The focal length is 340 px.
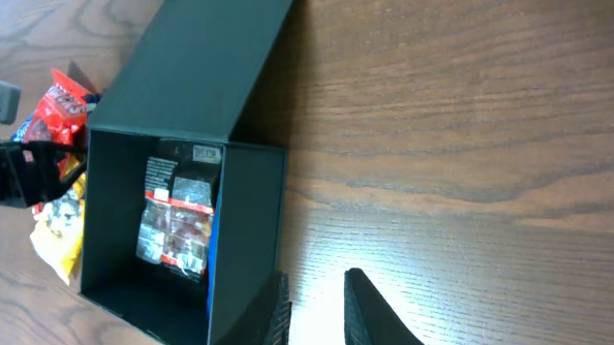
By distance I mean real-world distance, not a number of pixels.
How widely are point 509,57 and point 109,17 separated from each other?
1.649 ft

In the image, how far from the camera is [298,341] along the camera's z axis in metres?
0.313

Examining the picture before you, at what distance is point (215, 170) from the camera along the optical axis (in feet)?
1.170

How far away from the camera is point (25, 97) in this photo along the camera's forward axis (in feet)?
1.986

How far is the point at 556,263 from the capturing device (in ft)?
0.696

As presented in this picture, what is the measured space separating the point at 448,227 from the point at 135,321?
296 mm

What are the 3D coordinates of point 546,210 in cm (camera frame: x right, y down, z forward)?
(15.7, 2.5, 21.5)

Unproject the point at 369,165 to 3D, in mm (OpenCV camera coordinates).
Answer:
(52, -6, 277)

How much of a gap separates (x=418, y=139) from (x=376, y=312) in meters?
0.209

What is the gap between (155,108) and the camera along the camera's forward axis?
305mm

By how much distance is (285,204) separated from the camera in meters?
0.319

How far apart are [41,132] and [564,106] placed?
60.1 centimetres

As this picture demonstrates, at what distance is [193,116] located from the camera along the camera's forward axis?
27.5 centimetres

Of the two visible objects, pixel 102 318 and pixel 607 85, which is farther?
pixel 102 318

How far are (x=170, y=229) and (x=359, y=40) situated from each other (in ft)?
0.923

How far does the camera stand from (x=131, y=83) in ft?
1.127

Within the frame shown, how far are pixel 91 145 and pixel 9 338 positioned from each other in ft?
1.861

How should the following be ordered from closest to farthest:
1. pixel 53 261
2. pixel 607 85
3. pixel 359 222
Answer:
pixel 607 85
pixel 359 222
pixel 53 261

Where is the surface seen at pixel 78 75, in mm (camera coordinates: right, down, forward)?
(-350, -148, 514)

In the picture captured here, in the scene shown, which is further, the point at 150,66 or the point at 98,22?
the point at 98,22

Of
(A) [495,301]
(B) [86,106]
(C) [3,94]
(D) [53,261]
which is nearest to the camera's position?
(A) [495,301]

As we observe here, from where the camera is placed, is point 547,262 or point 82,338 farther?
point 82,338

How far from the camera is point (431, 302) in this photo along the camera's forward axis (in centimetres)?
25.2
